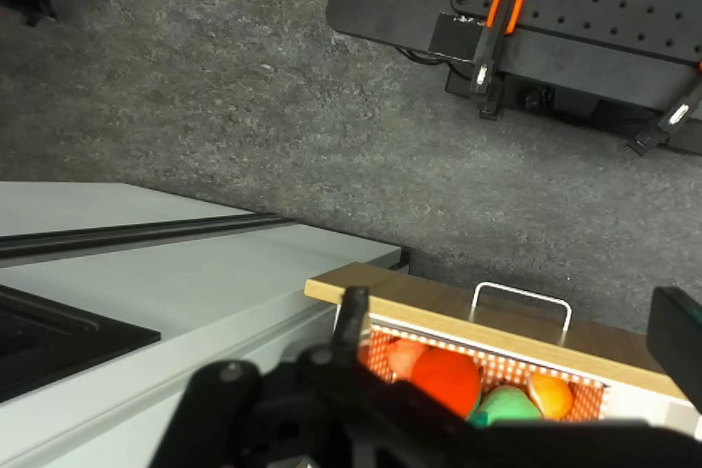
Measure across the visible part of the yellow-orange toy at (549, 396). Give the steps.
Physical size ≈ 4.8 cm
Endpoints: (529, 396), (573, 396)
Apparent size = 573 - 529 = 44 px
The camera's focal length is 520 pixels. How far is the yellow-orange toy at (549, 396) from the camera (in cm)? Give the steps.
Distance = focal length · physical size / apparent size = 520 · 4.8 / 44 = 56.7 cm
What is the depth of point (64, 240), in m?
0.713
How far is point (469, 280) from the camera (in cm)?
139.1
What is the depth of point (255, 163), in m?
1.533
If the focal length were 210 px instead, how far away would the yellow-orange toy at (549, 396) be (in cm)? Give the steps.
Distance = focal length · physical size / apparent size = 210 · 4.8 / 44 = 22.9 cm
